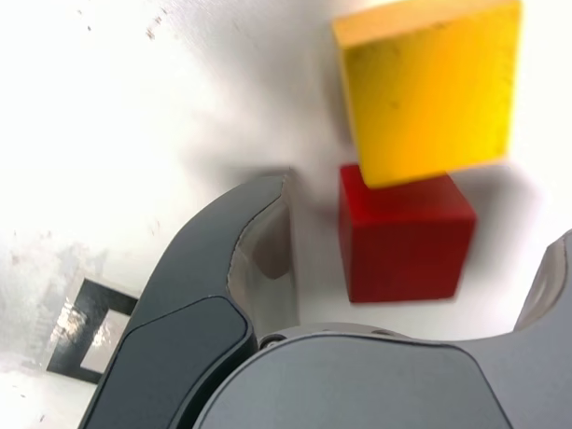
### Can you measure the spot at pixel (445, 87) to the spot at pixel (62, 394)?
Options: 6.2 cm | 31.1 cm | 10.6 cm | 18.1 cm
31.1 cm

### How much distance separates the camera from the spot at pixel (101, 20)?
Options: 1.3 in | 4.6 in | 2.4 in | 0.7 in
4.6 in

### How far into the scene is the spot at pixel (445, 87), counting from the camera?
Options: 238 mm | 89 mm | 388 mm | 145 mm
89 mm

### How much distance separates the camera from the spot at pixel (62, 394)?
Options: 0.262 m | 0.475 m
0.262 m

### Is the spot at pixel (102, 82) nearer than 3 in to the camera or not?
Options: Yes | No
No

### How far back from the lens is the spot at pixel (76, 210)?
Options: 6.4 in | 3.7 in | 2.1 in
6.4 in

